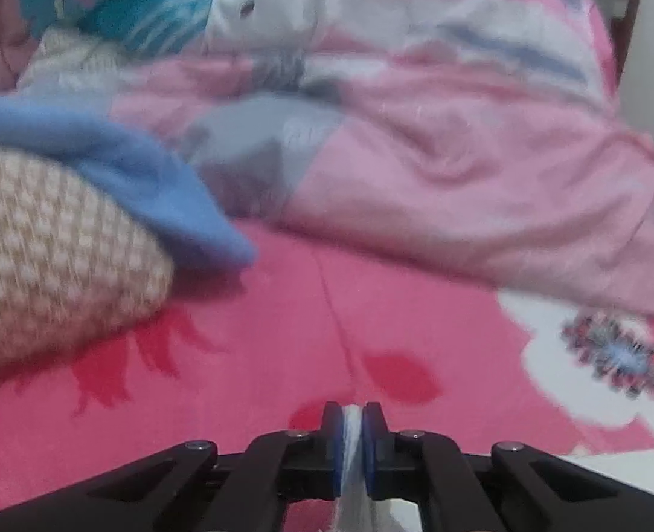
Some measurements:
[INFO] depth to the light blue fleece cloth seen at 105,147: 0.247 m.
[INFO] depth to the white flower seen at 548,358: 0.310 m.
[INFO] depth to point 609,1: 1.861 m.
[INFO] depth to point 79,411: 0.188 m.
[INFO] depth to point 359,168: 0.407 m.
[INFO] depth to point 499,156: 0.451 m.
